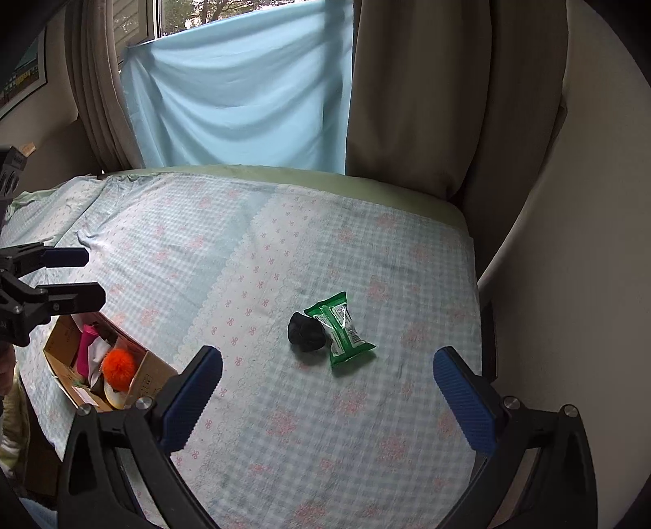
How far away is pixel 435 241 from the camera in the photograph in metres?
0.55

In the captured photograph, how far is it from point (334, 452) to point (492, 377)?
494 mm

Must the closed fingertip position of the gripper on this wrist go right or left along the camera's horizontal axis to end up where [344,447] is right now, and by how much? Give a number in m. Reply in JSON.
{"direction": "right", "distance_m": 0.026}

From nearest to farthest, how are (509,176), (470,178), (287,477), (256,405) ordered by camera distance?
(287,477) < (256,405) < (509,176) < (470,178)

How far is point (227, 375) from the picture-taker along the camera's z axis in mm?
370

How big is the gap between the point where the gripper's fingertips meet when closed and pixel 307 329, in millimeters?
256

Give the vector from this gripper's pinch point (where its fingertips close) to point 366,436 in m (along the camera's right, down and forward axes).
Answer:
(0.058, 0.193, 0.180)

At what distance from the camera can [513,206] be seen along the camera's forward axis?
54.4cm

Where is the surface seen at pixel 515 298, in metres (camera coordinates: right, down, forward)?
(0.501, 0.051, 0.523)

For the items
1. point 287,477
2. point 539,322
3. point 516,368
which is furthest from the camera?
point 516,368

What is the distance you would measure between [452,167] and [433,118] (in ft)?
0.48

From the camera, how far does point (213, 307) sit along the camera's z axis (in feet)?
1.47

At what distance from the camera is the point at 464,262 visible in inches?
19.89

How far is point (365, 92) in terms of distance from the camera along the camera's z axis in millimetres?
517

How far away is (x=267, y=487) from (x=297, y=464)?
0.06m

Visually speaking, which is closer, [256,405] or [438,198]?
[256,405]

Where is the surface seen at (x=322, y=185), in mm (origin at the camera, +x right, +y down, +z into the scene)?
(-9, -266, 684)

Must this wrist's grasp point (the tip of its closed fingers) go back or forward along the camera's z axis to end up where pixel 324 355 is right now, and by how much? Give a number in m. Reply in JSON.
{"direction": "forward", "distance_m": 0.264}

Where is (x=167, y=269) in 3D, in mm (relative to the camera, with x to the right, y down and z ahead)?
(-373, -20, 505)

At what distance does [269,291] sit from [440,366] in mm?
403

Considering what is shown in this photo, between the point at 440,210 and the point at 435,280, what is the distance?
0.27 m

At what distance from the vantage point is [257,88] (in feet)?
2.42

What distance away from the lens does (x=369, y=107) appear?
0.55 meters

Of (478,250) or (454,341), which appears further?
(478,250)

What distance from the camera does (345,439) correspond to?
1.009ft

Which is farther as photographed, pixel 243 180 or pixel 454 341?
pixel 243 180

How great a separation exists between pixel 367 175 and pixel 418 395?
0.65m
